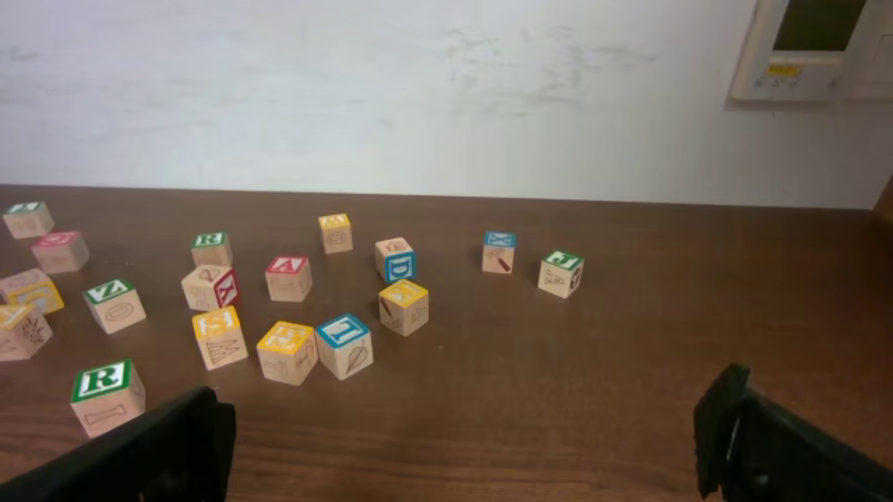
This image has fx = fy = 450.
Q: Check whether the width of the block @ 342,335 is under 2 cm.
A: no
